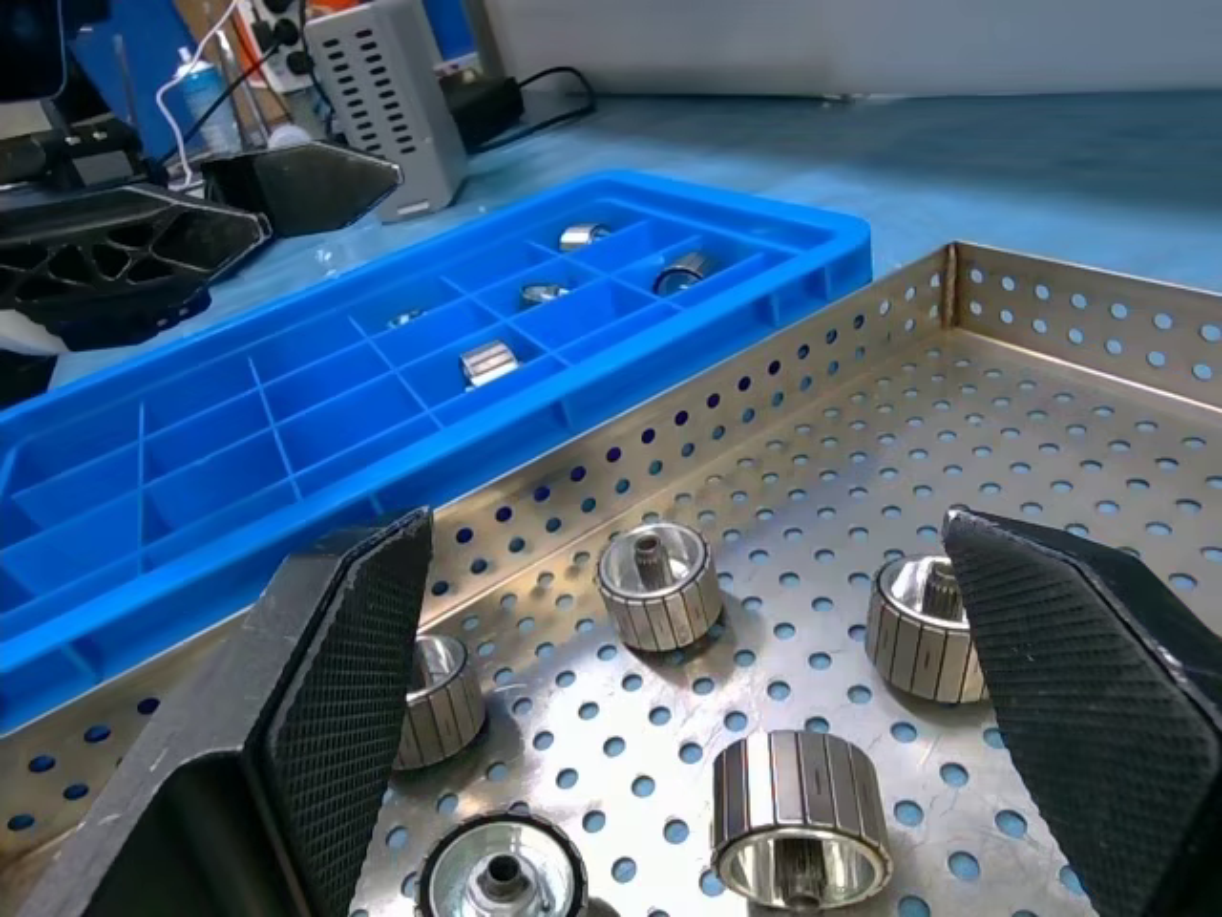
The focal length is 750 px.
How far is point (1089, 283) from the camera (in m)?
0.259
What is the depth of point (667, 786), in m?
0.179
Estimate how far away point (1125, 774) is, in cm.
6.8
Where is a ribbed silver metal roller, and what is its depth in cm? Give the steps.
Location: (799, 822)
Endpoints: (713, 821), (884, 821)
Size in the image = 884 - 713 = 171 px
True size ≈ 3.2 cm
Distance = focal length * true size / size in the image = 750 * 3.2 / 171 = 14.0 cm
